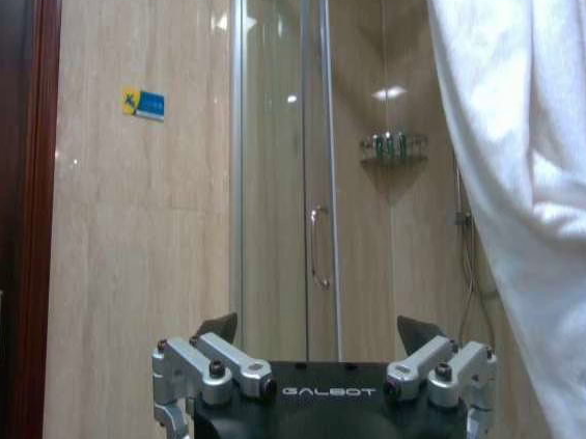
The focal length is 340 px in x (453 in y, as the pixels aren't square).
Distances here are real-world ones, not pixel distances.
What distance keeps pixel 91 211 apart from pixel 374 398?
1.01m

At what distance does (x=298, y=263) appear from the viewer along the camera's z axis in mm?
891

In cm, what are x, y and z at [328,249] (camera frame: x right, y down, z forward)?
(8.7, 5.5, 83.5)

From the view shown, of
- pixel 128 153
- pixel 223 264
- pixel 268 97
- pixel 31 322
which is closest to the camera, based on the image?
pixel 31 322

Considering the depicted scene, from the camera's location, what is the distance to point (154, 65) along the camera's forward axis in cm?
107.8

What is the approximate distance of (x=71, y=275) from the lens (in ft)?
2.98

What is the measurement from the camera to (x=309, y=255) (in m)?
0.85

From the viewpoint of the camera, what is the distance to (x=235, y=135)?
117.2 cm

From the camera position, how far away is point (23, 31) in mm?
941

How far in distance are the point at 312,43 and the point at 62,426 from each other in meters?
0.98

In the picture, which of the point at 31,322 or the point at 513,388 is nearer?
the point at 31,322

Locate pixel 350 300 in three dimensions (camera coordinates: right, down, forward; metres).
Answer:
(0.237, 0.251, 1.405)

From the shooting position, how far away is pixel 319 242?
84.3cm

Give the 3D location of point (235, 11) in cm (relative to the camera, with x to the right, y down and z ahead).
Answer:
(-20.7, -56.5, 121.5)

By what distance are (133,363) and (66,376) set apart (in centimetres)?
15.5

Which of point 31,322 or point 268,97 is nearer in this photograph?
point 31,322

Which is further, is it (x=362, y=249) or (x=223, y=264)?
(x=362, y=249)

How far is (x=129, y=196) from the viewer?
1.00 meters

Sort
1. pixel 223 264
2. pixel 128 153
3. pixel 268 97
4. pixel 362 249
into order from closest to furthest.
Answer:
1. pixel 128 153
2. pixel 223 264
3. pixel 268 97
4. pixel 362 249

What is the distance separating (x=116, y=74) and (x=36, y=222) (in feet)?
1.27

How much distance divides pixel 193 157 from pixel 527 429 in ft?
4.29

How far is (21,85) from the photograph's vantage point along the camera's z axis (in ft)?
3.07

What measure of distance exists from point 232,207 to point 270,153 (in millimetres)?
199
